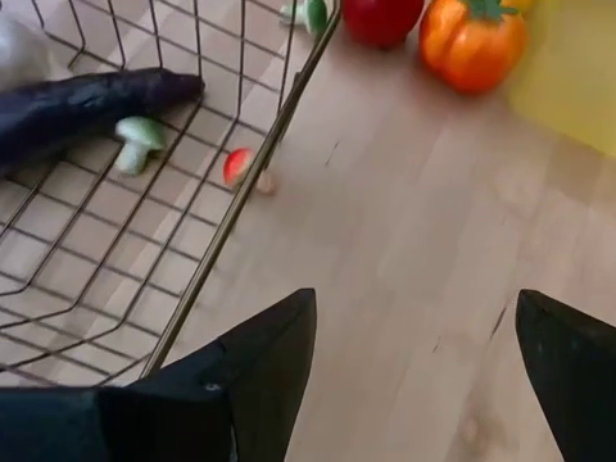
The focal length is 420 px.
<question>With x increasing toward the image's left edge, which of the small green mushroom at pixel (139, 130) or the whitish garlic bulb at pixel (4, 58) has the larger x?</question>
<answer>the whitish garlic bulb</answer>
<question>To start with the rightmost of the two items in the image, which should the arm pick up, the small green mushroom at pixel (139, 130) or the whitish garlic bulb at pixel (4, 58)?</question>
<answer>the small green mushroom</answer>
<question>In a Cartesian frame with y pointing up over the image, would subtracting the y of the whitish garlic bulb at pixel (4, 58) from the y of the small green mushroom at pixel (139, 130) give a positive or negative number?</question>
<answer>negative</answer>
